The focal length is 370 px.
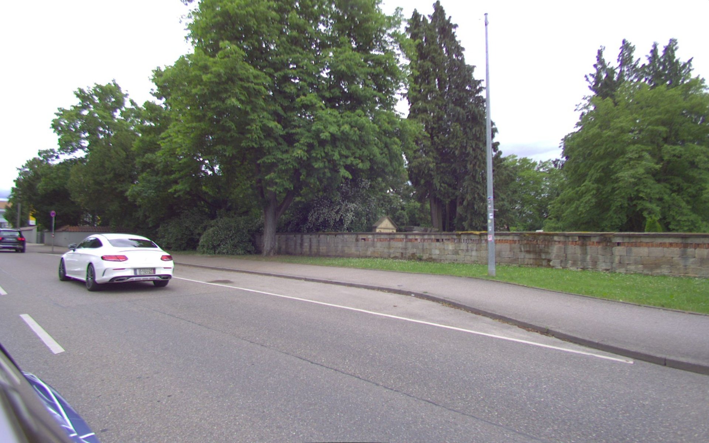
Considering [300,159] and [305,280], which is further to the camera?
[300,159]

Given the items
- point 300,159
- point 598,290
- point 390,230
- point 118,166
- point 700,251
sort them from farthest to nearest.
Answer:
1. point 118,166
2. point 390,230
3. point 300,159
4. point 700,251
5. point 598,290

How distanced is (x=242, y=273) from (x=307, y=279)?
3.67 metres

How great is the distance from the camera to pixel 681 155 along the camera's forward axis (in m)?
29.6

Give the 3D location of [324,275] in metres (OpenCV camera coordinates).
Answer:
(-0.86, 1.92, 13.02)

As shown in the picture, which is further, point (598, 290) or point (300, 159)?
point (300, 159)

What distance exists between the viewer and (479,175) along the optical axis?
2591 centimetres

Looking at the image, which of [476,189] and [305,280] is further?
[476,189]

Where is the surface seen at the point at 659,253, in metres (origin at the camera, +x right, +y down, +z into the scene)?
(9.61, 0.98, 11.41)

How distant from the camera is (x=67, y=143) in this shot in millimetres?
31837

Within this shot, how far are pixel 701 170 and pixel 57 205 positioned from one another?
5480 centimetres

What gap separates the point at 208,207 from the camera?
29628mm

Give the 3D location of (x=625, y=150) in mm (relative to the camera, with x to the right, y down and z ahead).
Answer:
(21287, -5230, 28375)

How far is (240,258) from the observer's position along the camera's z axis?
70.5ft

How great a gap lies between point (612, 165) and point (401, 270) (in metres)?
25.9

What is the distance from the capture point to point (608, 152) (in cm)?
3029

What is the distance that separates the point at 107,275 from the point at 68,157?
34662 mm

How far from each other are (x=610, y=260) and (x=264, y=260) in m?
15.3

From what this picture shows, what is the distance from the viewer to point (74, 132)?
116 ft

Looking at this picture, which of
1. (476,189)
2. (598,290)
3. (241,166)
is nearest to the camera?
(598,290)

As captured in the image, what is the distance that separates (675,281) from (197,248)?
28045mm

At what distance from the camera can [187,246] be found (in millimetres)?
28439

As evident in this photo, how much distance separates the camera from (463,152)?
84.6 ft
